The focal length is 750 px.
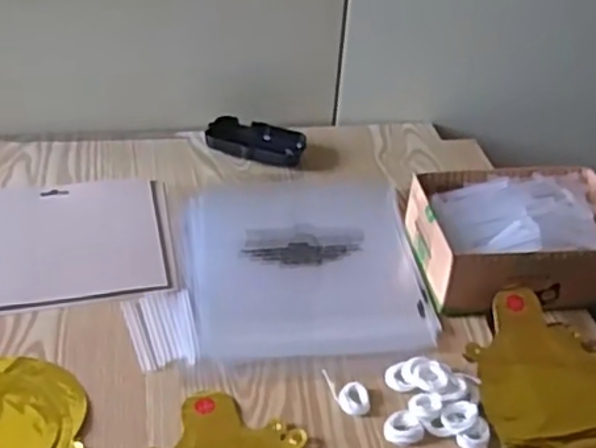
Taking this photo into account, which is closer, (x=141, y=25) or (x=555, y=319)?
(x=555, y=319)

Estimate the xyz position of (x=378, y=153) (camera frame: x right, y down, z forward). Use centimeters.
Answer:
(9.4, -8.2, 87.6)

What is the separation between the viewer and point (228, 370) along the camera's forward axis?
614 mm

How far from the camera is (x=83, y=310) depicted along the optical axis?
0.656 meters

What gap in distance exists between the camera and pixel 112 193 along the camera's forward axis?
790 mm

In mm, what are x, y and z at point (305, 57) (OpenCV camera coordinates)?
(9, -189, 851)

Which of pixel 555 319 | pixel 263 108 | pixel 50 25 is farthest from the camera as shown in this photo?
pixel 263 108

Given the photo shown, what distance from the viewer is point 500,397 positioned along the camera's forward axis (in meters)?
0.610

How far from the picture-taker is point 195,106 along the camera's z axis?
854 mm

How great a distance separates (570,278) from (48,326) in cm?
45.9

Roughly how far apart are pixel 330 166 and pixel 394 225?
0.134 metres

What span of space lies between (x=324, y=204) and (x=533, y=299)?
0.777 ft

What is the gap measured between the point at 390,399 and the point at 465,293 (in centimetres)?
12.0

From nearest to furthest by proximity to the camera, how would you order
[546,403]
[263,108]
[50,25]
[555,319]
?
[546,403] → [555,319] → [50,25] → [263,108]

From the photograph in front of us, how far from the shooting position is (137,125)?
2.831 feet

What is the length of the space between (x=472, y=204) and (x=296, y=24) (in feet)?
0.950

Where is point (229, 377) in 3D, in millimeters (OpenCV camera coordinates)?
(-56, 124, 608)

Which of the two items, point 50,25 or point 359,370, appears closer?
point 359,370

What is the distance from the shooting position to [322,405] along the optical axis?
59.0 cm

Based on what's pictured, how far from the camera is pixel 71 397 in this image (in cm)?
58.4

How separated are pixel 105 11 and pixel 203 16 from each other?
0.101 m

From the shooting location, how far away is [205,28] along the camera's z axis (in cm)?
80.4
